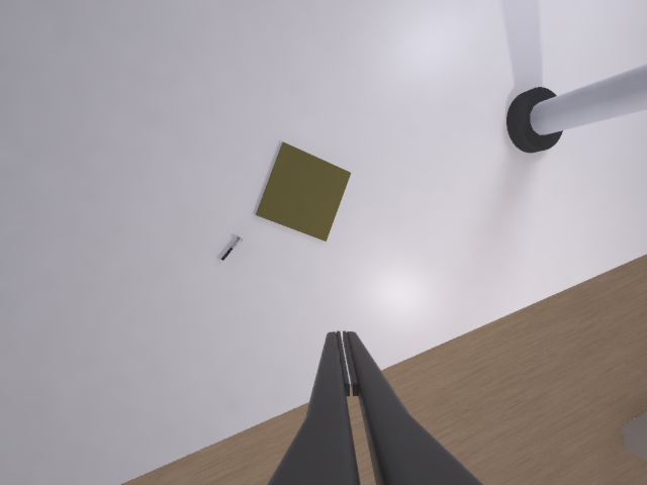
**Question:** Which lies at a shorter distance from the camera: the tile near 303,192 or point 478,431?
(1) the tile near 303,192
(2) point 478,431
**Answer:** 1

**Question:** Give me the range from the camera to the bolt near 232,248.
(1) 11 centimeters
(2) 21 centimeters
(3) 6 centimeters
(4) 38 centimeters
**Answer:** 4

**Question:** What distance is point 225,399 from the camera at?
(1) 40 centimeters
(2) 70 centimeters
**Answer:** 1

**Question:** How far away does point 435,253 sit from the point where this was shot?
(1) 47 centimeters
(2) 101 centimeters
(3) 219 centimeters
**Answer:** 1

**Question:** Does point 444,219 lie farther from the camera than point 232,277?
(1) No
(2) Yes
**Answer:** 2

**Question:** Kindly provide the distance between point 444,219 and the bolt near 232,248.
(1) 29 centimeters
(2) 44 centimeters
(3) 19 centimeters
(4) 13 centimeters
**Answer:** 1

**Question:** I'd like to know the distance between point 232,277 and the tile near 303,192.
(1) 13 centimeters
(2) 6 centimeters
**Answer:** 1

**Question:** is point 17,18 closer than 58 centimeters to the camera
(1) Yes
(2) No
**Answer:** 1

